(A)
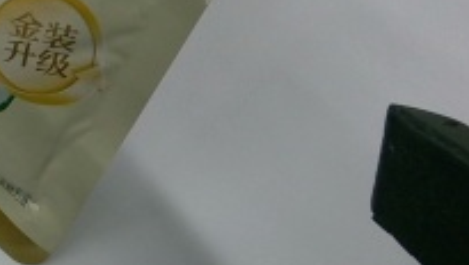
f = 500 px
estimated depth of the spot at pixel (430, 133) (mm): 91
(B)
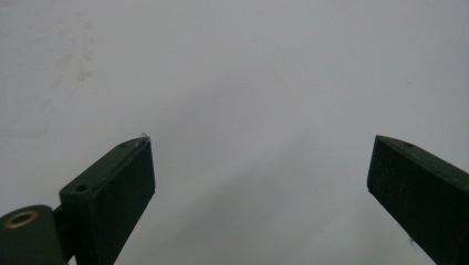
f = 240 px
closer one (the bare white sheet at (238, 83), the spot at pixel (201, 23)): bare white sheet at (238, 83)
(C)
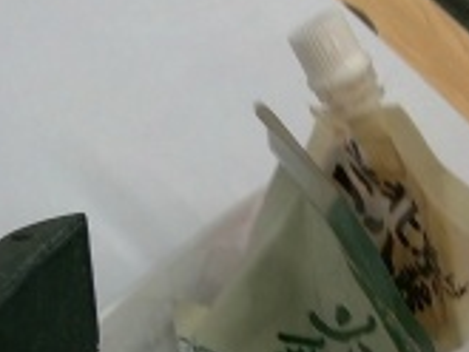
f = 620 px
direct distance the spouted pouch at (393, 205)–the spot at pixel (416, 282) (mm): 26
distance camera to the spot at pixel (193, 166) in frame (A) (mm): 169
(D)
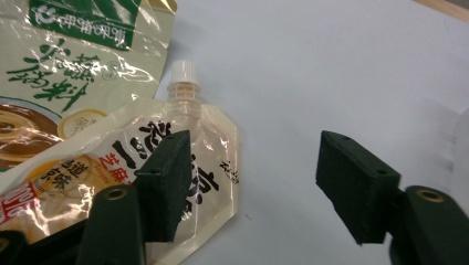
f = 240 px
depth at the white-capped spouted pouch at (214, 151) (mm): 156
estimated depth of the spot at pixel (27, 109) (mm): 135
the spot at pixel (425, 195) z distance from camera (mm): 66
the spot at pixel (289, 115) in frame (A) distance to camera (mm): 191
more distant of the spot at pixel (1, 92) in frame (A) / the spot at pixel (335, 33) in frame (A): spot at pixel (335, 33) in frame (A)
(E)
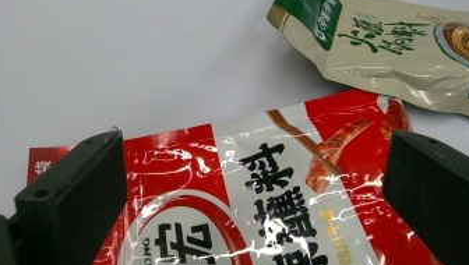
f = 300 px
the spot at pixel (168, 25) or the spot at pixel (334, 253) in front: spot at pixel (334, 253)
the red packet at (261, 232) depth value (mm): 152
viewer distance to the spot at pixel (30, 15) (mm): 266
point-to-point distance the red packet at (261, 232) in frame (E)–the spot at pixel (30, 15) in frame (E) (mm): 279
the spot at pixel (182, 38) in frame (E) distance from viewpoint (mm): 242
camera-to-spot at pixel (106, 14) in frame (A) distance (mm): 108
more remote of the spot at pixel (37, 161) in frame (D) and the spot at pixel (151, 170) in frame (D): spot at pixel (37, 161) in frame (D)
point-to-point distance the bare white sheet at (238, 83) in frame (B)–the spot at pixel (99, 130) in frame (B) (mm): 104
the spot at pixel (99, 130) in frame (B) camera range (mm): 165
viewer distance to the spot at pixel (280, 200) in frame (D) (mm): 144
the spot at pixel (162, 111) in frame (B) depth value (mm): 171
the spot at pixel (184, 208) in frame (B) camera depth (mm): 134
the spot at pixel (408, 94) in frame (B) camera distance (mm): 167
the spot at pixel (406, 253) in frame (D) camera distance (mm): 62
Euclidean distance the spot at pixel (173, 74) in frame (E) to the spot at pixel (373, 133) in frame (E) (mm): 138
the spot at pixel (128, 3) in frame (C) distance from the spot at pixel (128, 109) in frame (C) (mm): 73
